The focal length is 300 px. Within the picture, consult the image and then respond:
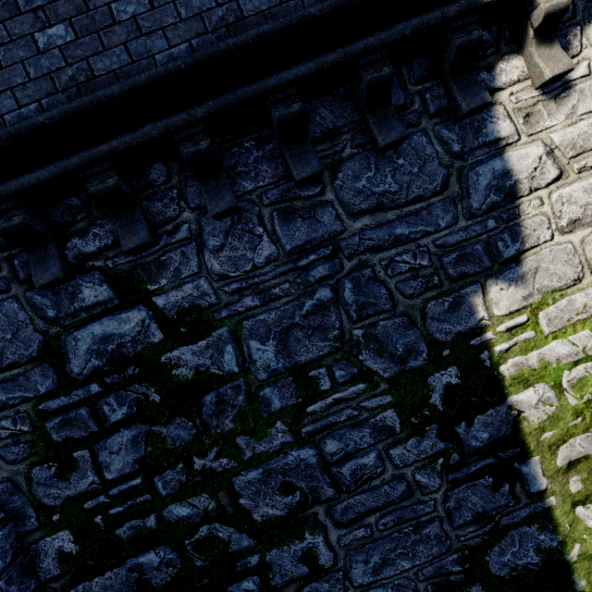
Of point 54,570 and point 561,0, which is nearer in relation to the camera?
point 561,0

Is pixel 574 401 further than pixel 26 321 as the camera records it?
Yes

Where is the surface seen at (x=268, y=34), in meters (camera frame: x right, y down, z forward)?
(-0.26, -2.45, 2.77)

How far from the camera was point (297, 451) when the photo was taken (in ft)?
11.7

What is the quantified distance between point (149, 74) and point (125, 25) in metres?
0.53

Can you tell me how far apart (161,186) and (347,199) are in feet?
6.93

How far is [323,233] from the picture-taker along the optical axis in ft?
11.3

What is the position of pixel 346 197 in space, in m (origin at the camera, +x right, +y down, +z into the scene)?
(0.58, -1.14, 3.42)

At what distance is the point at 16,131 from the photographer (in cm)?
271

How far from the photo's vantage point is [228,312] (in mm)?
3436

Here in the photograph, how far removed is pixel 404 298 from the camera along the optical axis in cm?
352

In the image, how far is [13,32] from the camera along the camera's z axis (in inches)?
107

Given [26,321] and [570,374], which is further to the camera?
[570,374]

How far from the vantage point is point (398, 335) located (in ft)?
11.6

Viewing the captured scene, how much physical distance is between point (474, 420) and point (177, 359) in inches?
144

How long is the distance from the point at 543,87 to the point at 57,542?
7.80m

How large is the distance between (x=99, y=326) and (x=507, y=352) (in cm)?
484

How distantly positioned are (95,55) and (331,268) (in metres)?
3.06

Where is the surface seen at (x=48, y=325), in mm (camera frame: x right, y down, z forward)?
(-2807, 330, 3357)

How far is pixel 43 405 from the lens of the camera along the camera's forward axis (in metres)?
3.40

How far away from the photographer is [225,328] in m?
3.45
